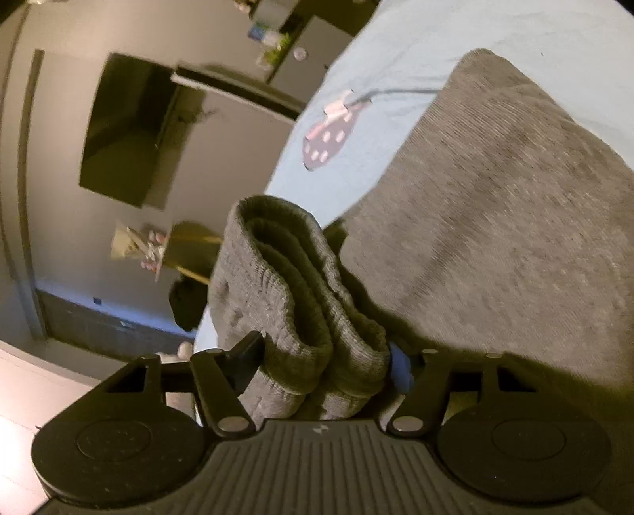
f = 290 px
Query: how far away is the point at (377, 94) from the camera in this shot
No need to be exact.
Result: 11 inches
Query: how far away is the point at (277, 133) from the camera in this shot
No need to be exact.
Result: 67 inches
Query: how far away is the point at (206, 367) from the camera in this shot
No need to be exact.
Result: 3 inches
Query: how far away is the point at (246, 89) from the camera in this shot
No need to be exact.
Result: 51 inches
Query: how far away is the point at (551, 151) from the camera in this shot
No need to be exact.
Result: 3 inches
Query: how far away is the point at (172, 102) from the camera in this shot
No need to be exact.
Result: 55 inches
